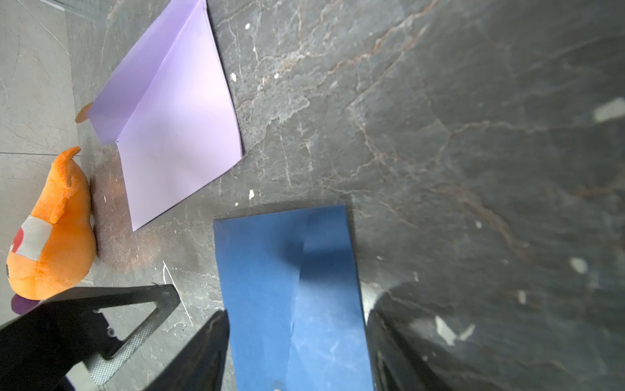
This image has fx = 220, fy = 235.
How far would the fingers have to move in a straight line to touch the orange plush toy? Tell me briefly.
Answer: Around 42.4 cm to the orange plush toy.
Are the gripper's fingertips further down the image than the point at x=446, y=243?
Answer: Yes.
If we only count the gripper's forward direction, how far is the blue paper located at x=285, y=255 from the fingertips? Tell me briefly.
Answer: Estimated 3.3 cm.
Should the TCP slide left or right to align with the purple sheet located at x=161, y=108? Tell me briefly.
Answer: Pretty sure it's left.
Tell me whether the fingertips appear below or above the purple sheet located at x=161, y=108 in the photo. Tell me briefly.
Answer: The fingertips appear below the purple sheet located at x=161, y=108 in the photo.
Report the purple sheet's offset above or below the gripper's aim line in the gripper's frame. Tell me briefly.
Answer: 6.7 cm up relative to the gripper axis.
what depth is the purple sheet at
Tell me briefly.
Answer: The depth is 19.3 cm.
